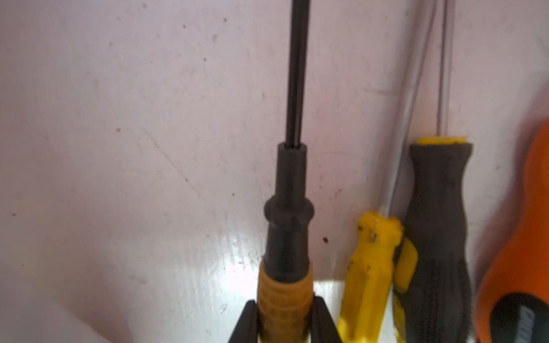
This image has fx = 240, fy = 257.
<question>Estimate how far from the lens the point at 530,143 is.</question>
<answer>8.0 centimetres.</answer>
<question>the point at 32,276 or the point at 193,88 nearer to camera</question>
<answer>The point at 193,88.</answer>
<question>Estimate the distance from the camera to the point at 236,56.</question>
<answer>8.8 centimetres.</answer>
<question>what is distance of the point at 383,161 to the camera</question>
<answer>8.9 centimetres.</answer>
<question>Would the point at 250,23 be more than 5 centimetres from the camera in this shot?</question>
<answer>Yep.</answer>
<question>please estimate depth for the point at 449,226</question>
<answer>7.5 centimetres.</answer>
